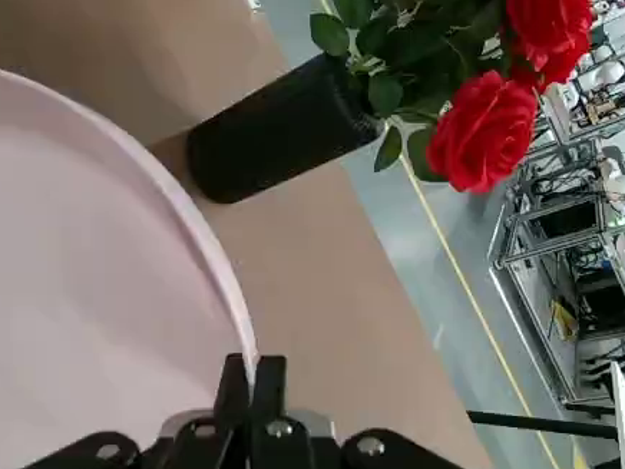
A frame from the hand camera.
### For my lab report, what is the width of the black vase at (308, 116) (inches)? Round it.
I'd say 4 inches.

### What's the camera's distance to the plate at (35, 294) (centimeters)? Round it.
It's roughly 19 centimeters from the lens.

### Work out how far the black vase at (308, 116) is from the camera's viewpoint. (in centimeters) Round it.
About 50 centimeters.

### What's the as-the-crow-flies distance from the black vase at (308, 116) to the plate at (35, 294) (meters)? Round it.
Around 0.34 meters, point to point.

